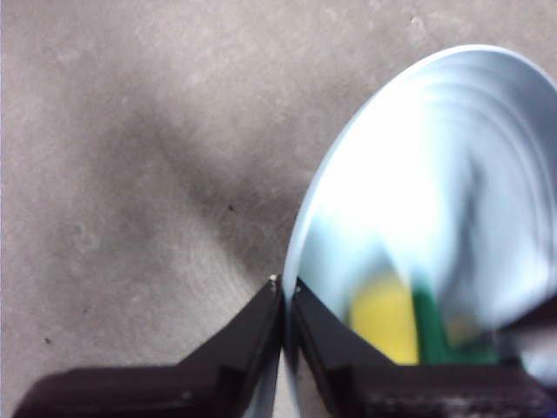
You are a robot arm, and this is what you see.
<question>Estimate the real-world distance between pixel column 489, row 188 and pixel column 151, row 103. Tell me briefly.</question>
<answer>Straight line: 244 mm.</answer>
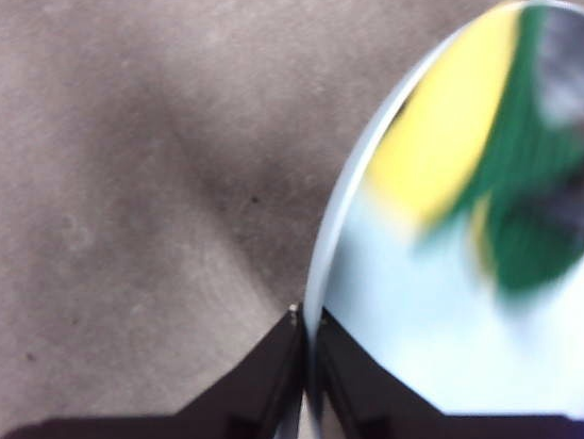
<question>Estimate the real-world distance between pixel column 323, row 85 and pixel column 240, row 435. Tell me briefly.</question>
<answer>Straight line: 274 mm.</answer>
